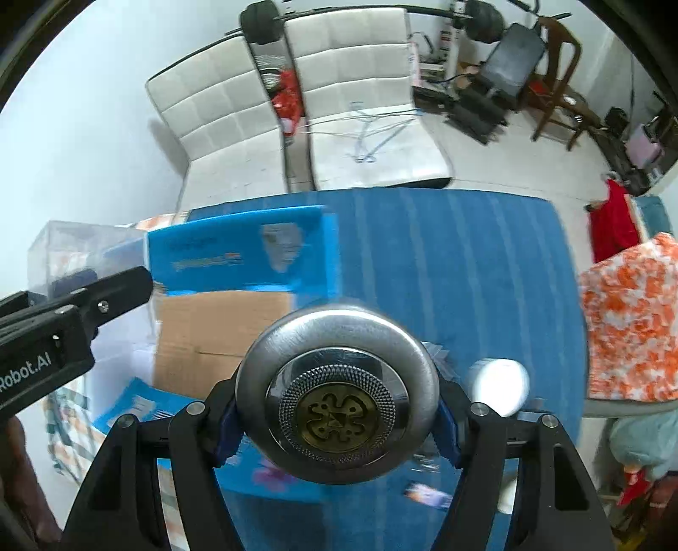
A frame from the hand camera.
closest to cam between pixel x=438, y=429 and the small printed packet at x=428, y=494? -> pixel x=438, y=429
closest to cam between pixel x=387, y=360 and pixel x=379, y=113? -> pixel x=387, y=360
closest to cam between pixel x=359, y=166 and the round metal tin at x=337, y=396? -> the round metal tin at x=337, y=396
